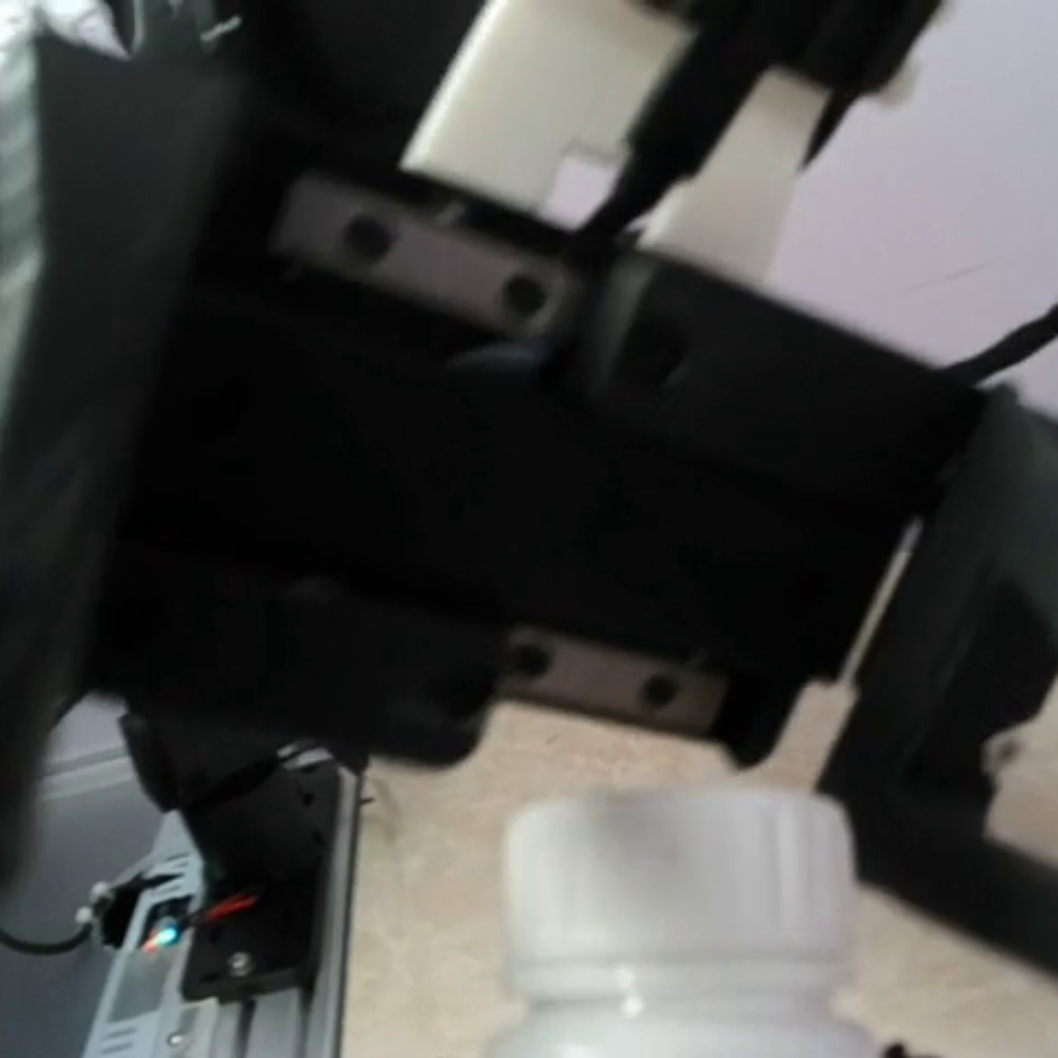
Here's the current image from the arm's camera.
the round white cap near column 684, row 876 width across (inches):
0.5
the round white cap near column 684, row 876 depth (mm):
80
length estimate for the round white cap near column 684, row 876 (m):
0.028
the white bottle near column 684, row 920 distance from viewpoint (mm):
78
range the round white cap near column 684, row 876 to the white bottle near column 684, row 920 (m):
0.003
